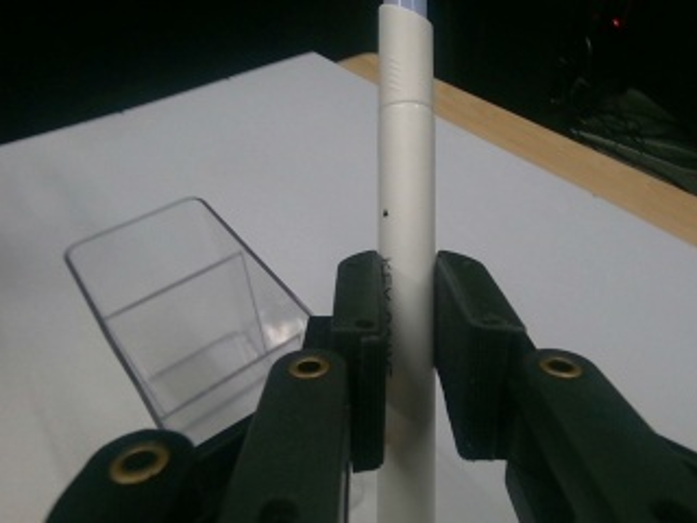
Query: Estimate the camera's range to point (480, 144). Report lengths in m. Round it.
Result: Estimated at 0.44 m.
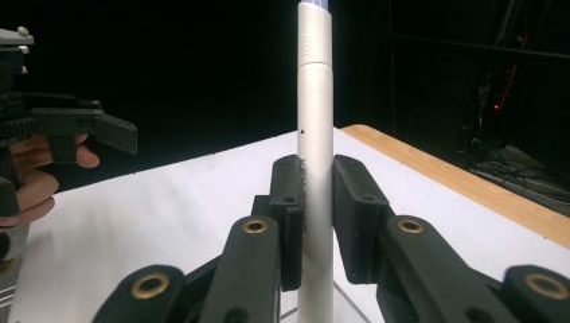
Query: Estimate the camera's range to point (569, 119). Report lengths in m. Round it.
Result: Estimated at 1.45 m.
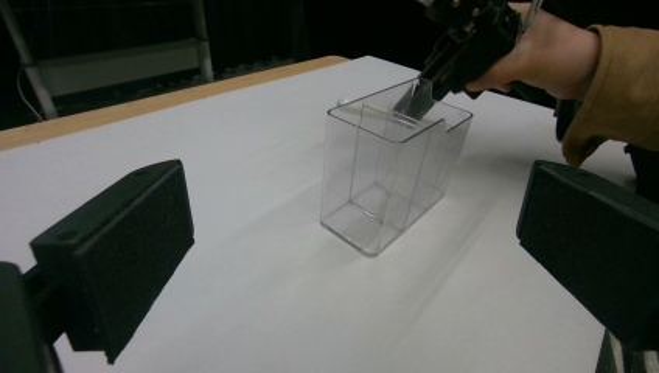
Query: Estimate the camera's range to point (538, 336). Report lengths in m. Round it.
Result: Estimated at 0.22 m.
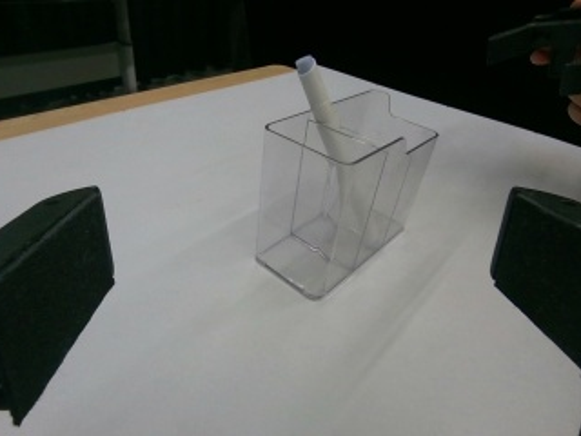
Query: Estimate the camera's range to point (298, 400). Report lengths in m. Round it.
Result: Estimated at 0.20 m.
